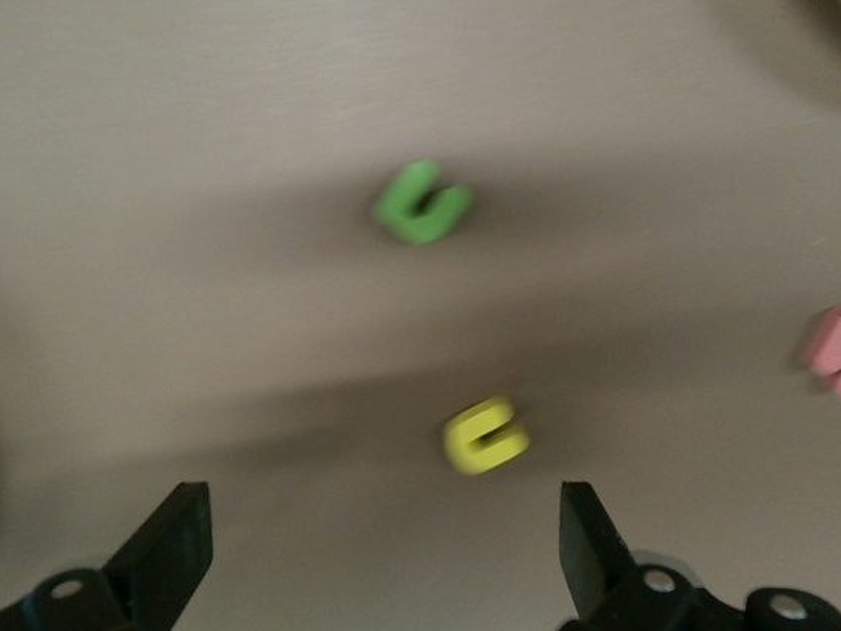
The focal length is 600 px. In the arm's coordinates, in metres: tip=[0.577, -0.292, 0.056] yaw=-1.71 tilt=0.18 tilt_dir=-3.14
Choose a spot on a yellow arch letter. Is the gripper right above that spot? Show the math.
Yellow arch letter: at (483, 437)
Going straight down, the gripper lands at: (392, 391)
Gap right in the image ≈ 0.035 m
Gap up in the image ≈ -0.019 m
Image right, in the arm's axes = (cos(yaw), sin(yaw)) = (cos(-1.71), sin(-1.71)) = (-0.139, -0.990)
Image up, in the arm's axes = (-sin(yaw), cos(yaw)) = (0.990, -0.139)
Move = gap right × image right + gap up × image up = 0.035 × (-0.139, -0.990) + (-0.019) × (0.990, -0.139) = (-0.024, -0.032) m
Target = tip + move = (0.577, -0.292) + (-0.024, -0.032) = (0.553, -0.324) m
Length of the move = √((-0.024)² + (-0.032)²) = 0.040 m
Lined up (within 0.02 m)? 0.040 ≥ 0.02, so no
